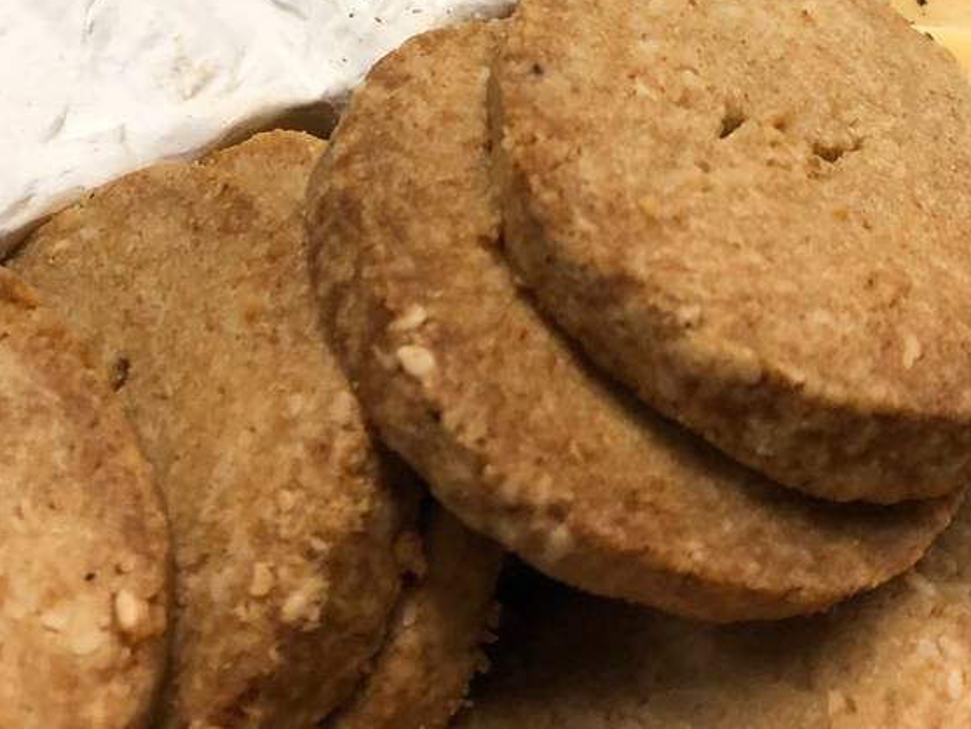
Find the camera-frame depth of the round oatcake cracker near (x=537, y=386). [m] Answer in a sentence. The round oatcake cracker near (x=537, y=386) sits about 0.188 m away.
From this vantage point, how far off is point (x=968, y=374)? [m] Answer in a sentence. I'd say 0.193 m.
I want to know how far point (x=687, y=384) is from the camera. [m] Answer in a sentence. That's 0.186 m.
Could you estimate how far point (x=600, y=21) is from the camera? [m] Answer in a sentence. It's about 0.202 m away.
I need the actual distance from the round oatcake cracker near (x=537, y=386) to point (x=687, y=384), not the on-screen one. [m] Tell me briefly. Straight line: 0.013 m.
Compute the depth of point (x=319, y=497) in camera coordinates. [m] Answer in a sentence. Point (x=319, y=497) sits about 0.188 m away.
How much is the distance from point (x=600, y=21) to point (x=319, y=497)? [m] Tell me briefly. approx 0.050 m
